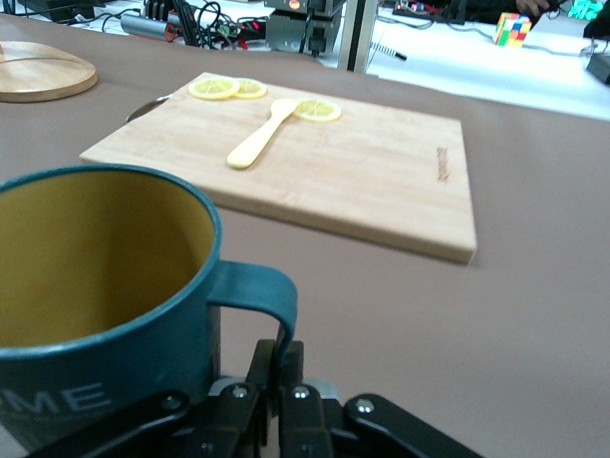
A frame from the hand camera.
[request] Does the camera see pixel <259, 152> at a greater distance than the loop handle located at <256, 290>?
[reply] yes
[request] Does the camera see pixel <324, 363> at a greater distance than pixel <528, 134>?
[reply] no
[request] Does the camera see pixel <411, 421> at a greater distance than pixel <481, 246>?
[reply] no
